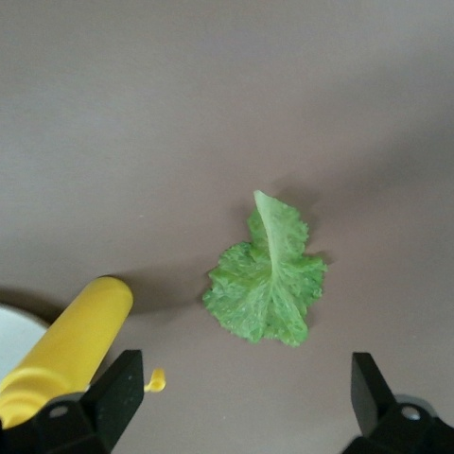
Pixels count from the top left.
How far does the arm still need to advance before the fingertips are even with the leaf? 7.4 inches.
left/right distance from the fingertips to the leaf Right: 0.2 inches.
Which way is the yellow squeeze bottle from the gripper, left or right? Left.
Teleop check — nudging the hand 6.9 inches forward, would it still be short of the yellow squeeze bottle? No.
